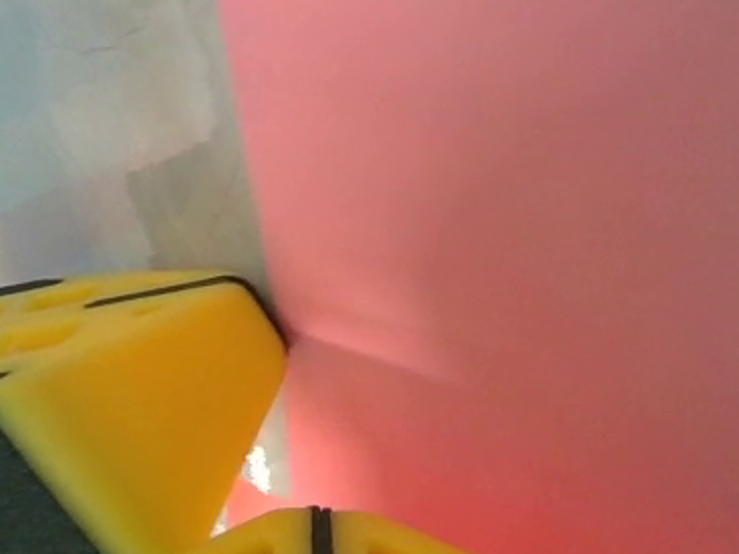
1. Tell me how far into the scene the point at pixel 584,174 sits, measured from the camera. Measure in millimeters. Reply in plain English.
It's 76 mm away.
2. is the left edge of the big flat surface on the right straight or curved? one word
Straight
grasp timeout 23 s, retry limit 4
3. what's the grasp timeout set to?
23 seconds
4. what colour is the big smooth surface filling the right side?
Pinkish red
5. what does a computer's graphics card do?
It renders images and video for display and can speed up parallel computation.
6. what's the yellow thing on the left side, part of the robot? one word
Gripper
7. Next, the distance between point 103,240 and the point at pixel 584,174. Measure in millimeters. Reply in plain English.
My estimate is 89 mm.
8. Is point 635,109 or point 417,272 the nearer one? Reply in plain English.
point 635,109
